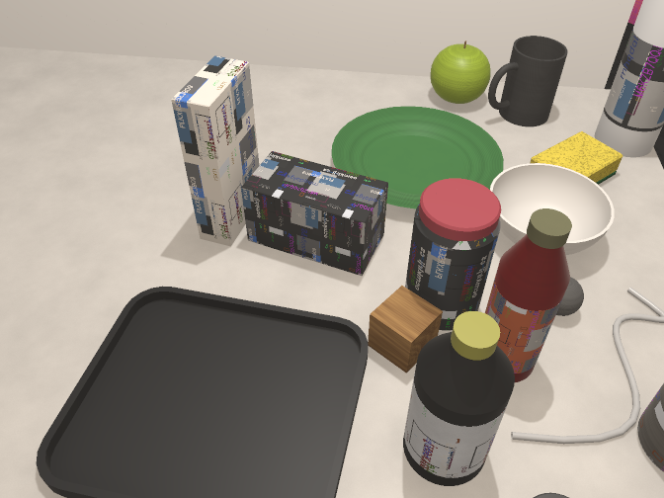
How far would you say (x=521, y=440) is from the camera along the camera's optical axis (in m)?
0.501

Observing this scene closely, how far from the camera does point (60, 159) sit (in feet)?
2.533

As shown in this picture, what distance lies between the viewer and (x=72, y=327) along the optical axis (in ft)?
1.927

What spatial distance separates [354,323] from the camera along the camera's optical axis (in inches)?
22.52

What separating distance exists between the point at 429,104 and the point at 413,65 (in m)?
0.213

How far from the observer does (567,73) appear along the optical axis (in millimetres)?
1029

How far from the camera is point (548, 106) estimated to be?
818 millimetres

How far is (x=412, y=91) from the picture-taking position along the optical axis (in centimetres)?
89.5

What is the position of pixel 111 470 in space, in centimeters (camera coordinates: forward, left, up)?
(48.4, 17.2, -17.3)

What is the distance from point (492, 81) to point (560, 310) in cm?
34.9

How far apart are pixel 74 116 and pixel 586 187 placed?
2.177ft

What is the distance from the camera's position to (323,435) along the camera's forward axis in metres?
0.505

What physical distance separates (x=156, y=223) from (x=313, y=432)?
313 mm

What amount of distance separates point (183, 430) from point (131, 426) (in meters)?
0.043

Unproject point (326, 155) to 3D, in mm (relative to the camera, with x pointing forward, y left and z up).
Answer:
(782, 7, 119)

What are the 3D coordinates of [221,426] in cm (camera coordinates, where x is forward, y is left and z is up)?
(51.1, 9.1, -14.7)

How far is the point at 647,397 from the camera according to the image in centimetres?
53.2
